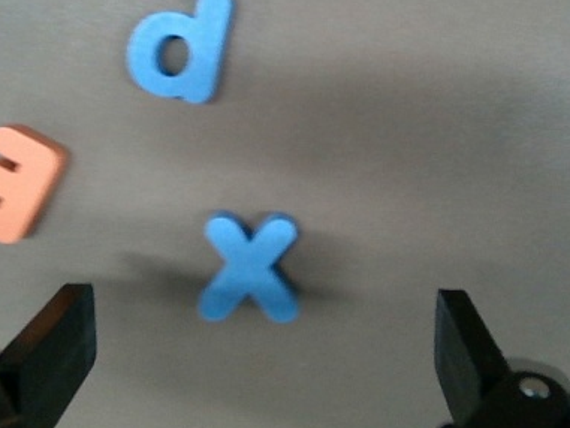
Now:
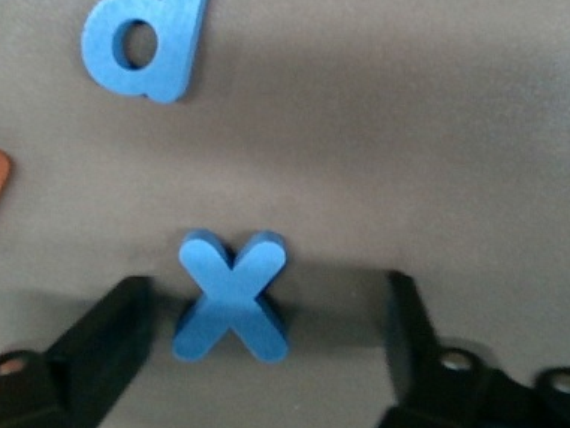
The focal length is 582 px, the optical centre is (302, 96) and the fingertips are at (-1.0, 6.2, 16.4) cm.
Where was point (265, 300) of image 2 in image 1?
[278, 269]
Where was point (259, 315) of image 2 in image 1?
[272, 281]
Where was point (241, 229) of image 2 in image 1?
[258, 210]
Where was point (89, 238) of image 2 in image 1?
[130, 217]
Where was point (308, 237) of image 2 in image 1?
[316, 217]
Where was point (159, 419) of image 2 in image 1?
[184, 374]
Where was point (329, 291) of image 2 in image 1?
[333, 262]
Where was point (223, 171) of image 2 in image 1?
[243, 161]
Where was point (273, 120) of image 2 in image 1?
[285, 119]
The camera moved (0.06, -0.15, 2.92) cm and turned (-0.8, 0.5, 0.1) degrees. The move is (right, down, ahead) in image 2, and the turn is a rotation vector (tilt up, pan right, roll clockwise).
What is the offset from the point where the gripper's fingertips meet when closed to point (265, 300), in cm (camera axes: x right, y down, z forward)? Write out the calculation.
Match in image 1: (278, 269)
Lens distortion: small
With the camera's turn undone = (278, 269) rotated by (0.8, -0.5, -0.1) degrees = (273, 260)
Shift in y = 260 − 300 = -40 px
Pixels from centre = 260 − 96 = 164 px
Depth = (focal length × move down − pixels from centre × move ahead) / shift = (582 × (-0.15) − 164 × 2.92) / (-40) = (-87.3 − 478.88) / (-40) = -566.18 / (-40) = 14.2 cm
Right of the camera = (x − centre x) × depth / focal length = (265 − 302) × 14.2 / 582 = -0.9 cm
Down from the camera = (y − centre y) × depth / focal length = (300 − 96) × 14.2 / 582 = 5.0 cm
Offset = (right, down, depth) − fingertips = (-0.9, 5.0, 14.2) − (-1.0, 6.2, 16.4) = (0.1, -1.2, -2.2) cm
Between the fingers? maybe
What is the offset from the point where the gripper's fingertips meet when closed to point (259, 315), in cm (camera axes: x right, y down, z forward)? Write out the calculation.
Match in image 1: (272, 281)
Lens distortion: small
With the camera's turn undone = (272, 281) rotated by (0.8, -0.5, -0.1) degrees = (267, 272)
Shift in y = 272 − 315 = -43 px
Pixels from centre = 272 − 96 = 176 px
Depth = (focal length × move down − pixels from centre × move ahead) / shift = (582 × (-0.15) − 176 × 2.92) / (-43) = (-87.3 − 513.92) / (-43) = -601.22 / (-43) = 14.0 cm
Right of the camera = (x − centre x) × depth / focal length = (259 − 302) × 14.0 / 582 = -1.0 cm
Down from the camera = (y − centre y) × depth / focal length = (315 − 96) × 14.0 / 582 = 5.3 cm
Offset = (right, down, depth) − fingertips = (-1.0, 5.3, 14.0) − (-1.0, 6.2, 16.4) = (0.0, -0.9, -2.4) cm
Between the fingers? maybe
